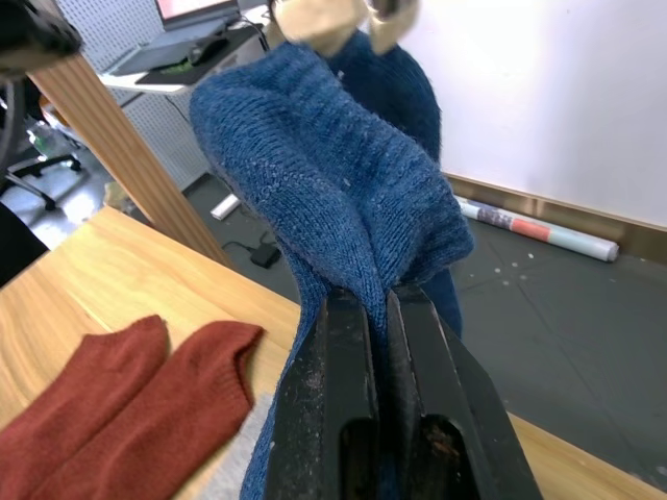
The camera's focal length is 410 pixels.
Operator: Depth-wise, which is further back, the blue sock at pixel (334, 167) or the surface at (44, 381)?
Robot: I'd go with the surface at (44, 381).
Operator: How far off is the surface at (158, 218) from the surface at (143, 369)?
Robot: Estimated: 213 mm.
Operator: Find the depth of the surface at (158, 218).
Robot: 458 mm.
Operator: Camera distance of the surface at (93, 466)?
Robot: 247 mm from the camera.
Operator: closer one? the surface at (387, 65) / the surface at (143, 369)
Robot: Pretty sure it's the surface at (387, 65).
